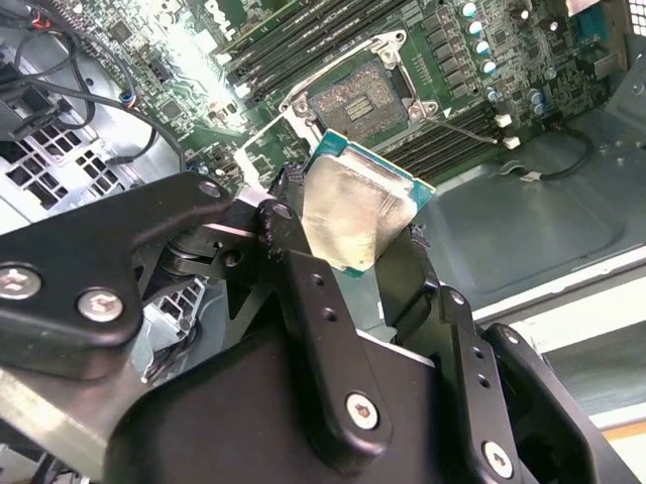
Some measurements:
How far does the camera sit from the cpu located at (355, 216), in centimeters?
About 14.6 centimeters.
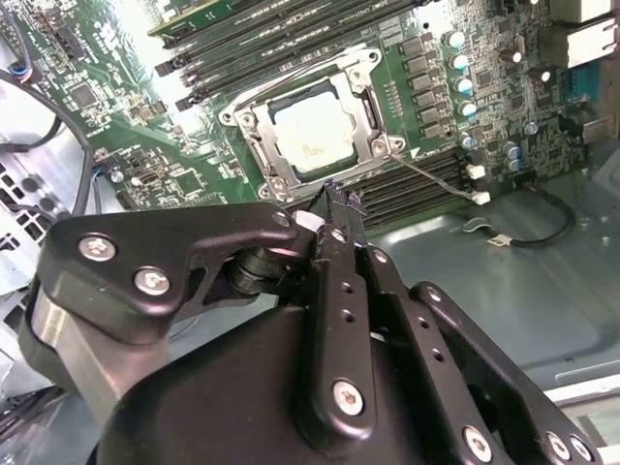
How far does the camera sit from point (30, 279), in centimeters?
About 20.0 centimeters.
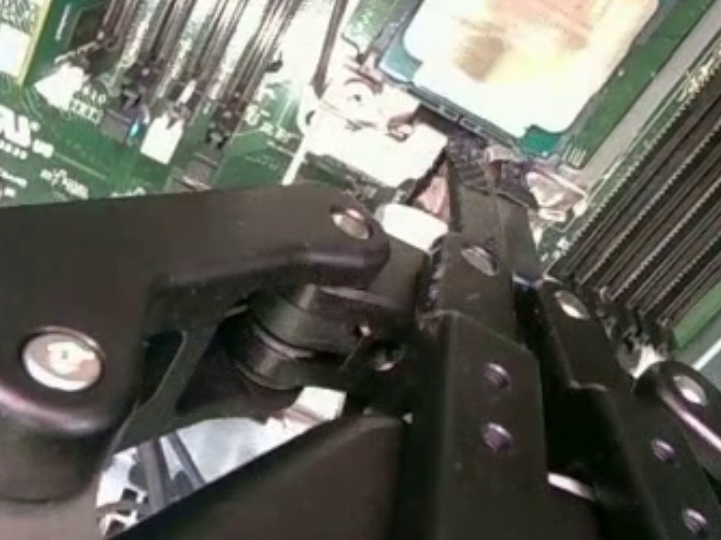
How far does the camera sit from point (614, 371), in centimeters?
About 11.3 centimeters.
